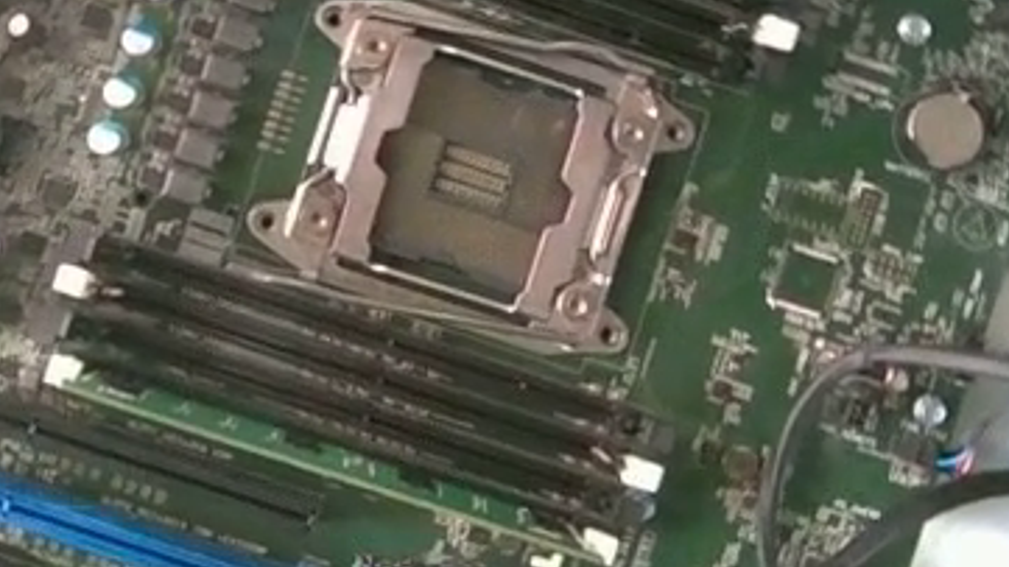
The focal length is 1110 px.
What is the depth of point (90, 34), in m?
0.286
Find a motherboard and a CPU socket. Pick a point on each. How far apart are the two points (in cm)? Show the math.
Motherboard: pixel (395, 177), depth ~ 28.4 cm
CPU socket: pixel (476, 168), depth ~ 28.6 cm
Gap in the image plane ~ 2.1 cm
Depth gap = 28.6 - 28.4 = 0.2 cm
Distance = sqrt(gap in the image plane**2 + depth gap**2) = sqrt(2.1**2 + 0.2**2) = 2.1 cm
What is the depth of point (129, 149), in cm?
28.6
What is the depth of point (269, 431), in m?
0.275
